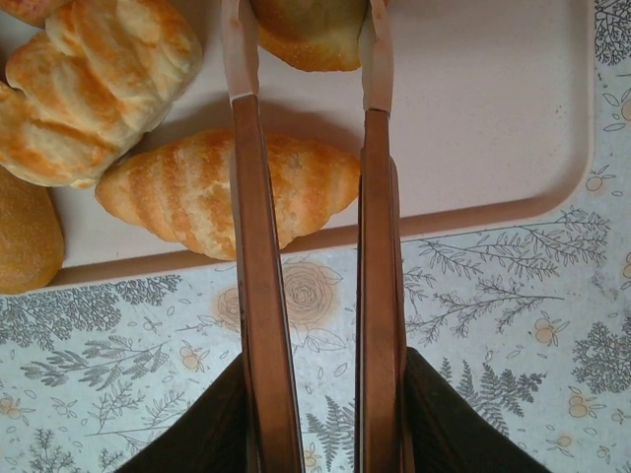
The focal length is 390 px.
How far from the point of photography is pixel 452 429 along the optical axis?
58mm

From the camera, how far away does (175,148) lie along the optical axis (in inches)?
7.34

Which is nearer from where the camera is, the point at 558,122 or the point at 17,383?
the point at 558,122

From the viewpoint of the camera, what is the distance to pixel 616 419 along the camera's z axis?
0.804ft

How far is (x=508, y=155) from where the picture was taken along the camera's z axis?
0.685ft

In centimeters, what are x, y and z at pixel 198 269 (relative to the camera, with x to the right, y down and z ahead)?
(-6.8, 1.7, 22.2)

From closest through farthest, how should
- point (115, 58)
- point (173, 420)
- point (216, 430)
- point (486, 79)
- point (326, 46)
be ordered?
point (216, 430) → point (326, 46) → point (115, 58) → point (486, 79) → point (173, 420)

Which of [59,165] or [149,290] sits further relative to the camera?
[149,290]

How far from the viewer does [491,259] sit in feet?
0.74

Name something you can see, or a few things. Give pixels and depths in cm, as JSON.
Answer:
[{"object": "tray", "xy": [493, 118], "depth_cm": 20.5}, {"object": "oval loaf", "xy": [25, 236], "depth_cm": 20.1}, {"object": "croissant", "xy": [222, 192], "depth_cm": 17.6}, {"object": "brown roll", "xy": [306, 34], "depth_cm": 12.4}, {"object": "twisted loaf", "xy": [94, 89], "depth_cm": 17.1}]

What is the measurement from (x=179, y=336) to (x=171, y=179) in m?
0.12

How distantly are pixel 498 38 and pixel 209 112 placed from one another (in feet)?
0.52

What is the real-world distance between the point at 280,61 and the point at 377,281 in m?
0.16

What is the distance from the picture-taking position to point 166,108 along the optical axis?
201 millimetres

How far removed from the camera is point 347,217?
0.728ft

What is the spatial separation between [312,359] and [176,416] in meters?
0.11

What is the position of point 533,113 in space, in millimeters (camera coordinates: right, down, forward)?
(116, -68, 203)

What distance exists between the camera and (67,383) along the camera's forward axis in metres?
0.27
